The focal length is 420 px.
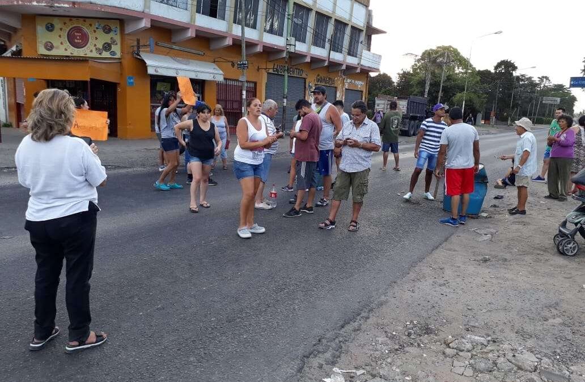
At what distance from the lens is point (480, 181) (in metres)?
6.85

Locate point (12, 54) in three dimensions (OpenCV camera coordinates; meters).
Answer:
(-11.61, -5.68, 17.39)

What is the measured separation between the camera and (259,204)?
700cm

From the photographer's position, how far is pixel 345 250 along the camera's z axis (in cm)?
512

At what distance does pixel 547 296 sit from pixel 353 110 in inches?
124

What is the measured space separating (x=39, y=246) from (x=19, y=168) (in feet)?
1.69

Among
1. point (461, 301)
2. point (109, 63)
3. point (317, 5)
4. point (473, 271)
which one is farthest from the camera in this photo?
point (317, 5)

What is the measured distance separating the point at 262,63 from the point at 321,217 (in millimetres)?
18355

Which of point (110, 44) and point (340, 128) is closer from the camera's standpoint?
point (340, 128)

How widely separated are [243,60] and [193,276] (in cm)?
1550

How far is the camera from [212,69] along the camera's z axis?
19438mm

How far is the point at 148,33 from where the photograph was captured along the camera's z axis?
17.2 metres

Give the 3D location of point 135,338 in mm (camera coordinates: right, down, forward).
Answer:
(-1142, 1070, 3047)

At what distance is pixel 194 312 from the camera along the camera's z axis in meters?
3.45

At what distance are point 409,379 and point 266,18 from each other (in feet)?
72.9

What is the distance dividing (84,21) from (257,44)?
27.5 feet

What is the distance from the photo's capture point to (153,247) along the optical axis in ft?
16.2

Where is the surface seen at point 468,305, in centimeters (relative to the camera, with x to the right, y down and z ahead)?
(158, 103, 377)

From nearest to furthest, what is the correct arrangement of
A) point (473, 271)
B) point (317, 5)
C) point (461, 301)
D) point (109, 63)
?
point (461, 301)
point (473, 271)
point (109, 63)
point (317, 5)

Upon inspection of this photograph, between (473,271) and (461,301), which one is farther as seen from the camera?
(473,271)

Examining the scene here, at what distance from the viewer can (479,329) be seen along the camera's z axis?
11.1 ft

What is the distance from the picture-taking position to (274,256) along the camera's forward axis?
4816 millimetres

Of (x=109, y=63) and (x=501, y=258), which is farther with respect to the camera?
(x=109, y=63)
